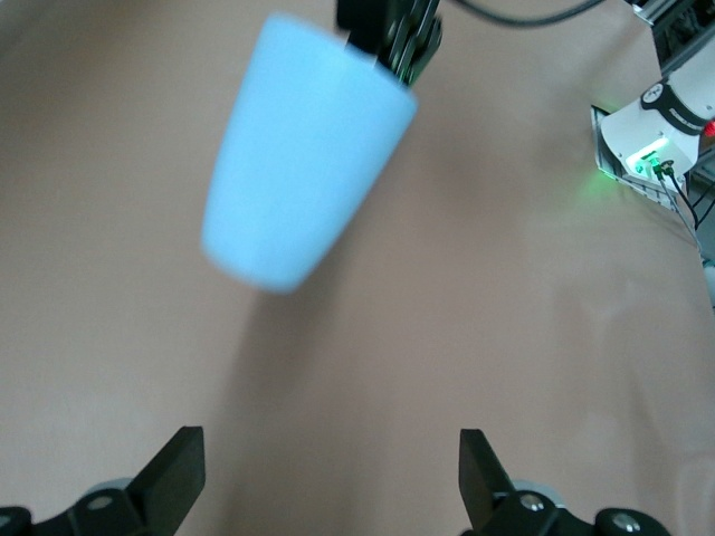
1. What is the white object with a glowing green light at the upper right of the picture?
Part of a robot arm, likely its base
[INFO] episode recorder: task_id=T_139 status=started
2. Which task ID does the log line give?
The log line gives the task ID T_139.
3. Checking: how far is the cup @ (303, 156) from my camera right now (meters)?
0.227
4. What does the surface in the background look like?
Plain, smooth and beige-brown
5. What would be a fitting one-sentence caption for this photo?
A light-blue cup hangs from a black gripper above a plain surface, with another robot's base in the corner.
